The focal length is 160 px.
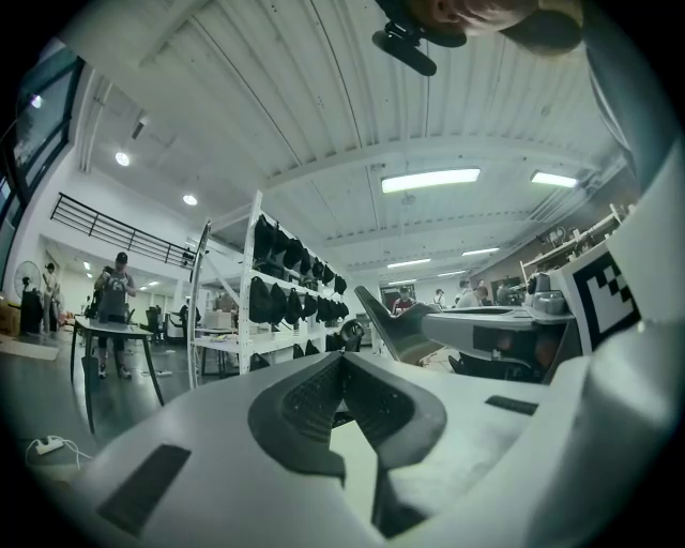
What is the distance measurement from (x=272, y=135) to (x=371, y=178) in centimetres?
135.0

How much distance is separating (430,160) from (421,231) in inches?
66.80

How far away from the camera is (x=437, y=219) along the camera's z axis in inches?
120.89

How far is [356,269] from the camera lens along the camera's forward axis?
4698 mm

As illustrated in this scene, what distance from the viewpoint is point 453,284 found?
4597mm

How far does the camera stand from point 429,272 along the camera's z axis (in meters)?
4.56

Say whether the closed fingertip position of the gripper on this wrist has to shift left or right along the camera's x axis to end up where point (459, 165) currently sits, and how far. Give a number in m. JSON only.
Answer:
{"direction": "right", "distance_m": 1.609}

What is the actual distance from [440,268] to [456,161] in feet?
11.54

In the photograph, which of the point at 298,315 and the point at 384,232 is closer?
the point at 298,315

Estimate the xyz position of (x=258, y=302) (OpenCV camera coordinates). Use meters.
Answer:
(-0.446, 0.153, 0.806)

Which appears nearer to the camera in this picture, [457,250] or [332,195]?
[332,195]

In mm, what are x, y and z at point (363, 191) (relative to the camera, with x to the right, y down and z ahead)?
(324, -1251, 2271)

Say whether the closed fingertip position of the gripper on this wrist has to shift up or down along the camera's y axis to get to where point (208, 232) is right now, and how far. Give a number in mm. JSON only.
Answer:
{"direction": "up", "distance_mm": 398}

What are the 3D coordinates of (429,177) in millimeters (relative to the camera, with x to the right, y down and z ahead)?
(992, -1095, 1538)

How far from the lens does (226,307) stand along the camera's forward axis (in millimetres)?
2513

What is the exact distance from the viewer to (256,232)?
2.963 ft

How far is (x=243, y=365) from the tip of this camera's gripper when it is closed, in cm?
86.3

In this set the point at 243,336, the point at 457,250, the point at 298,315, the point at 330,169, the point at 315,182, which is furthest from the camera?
the point at 457,250

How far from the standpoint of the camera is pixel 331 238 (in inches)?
145.05

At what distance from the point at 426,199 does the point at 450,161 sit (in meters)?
0.85

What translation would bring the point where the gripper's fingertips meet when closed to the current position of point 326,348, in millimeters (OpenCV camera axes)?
(-174, 781, 1600)

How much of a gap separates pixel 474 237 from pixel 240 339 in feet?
17.37

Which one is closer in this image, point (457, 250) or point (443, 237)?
point (443, 237)

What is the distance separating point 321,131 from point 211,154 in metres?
1.27

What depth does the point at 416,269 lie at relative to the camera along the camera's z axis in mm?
4645

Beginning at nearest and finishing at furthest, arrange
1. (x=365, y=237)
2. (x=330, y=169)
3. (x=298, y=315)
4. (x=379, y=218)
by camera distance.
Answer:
(x=298, y=315)
(x=330, y=169)
(x=379, y=218)
(x=365, y=237)

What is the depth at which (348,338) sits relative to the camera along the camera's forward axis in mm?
1189
